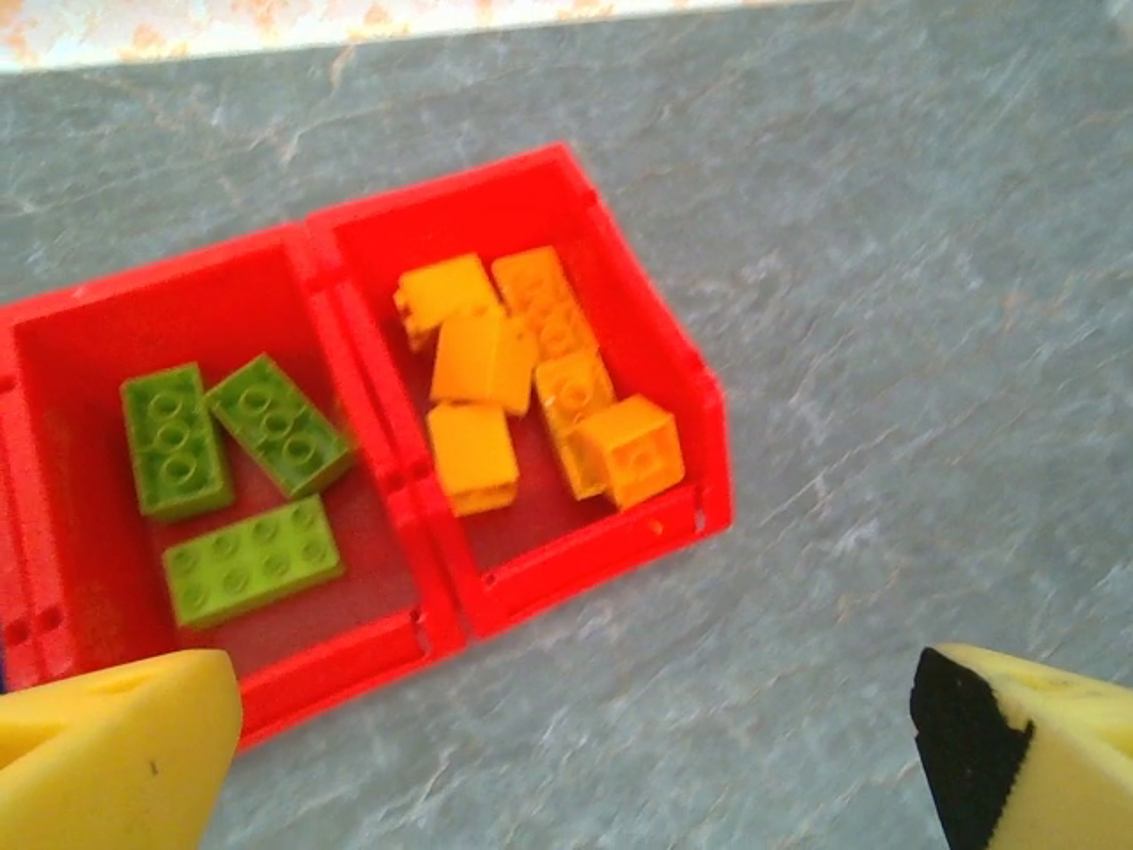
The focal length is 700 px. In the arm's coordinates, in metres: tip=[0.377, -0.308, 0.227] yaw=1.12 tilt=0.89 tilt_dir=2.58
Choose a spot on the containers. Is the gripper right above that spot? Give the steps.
Containers: at (585, 581)
Where the gripper would land: (504, 727)
Offset right in the picture ≈ 0.029 m
Offset up in the picture ≈ 0.053 m
Picture right, in the arm's axes = (cos(yaw), sin(yaw)) = (cos(1.12), sin(1.12)) = (0.436, 0.900)
Picture up, in the arm's axes = (-sin(yaw), cos(yaw)) = (-0.900, 0.436)
Move = offset right * picture right + offset up * picture up = 0.029 * (0.436, 0.900) + 0.053 * (-0.900, 0.436) = (-0.035, 0.049) m
Goal = tip + move = (0.377, -0.308) + (-0.035, 0.049) = (0.342, -0.259) m
Length of the move = sqrt((-0.035)^2 + 0.049^2) = 0.060 m
Lined up (within 0.02 m)? 0.060 >= 0.02, so no
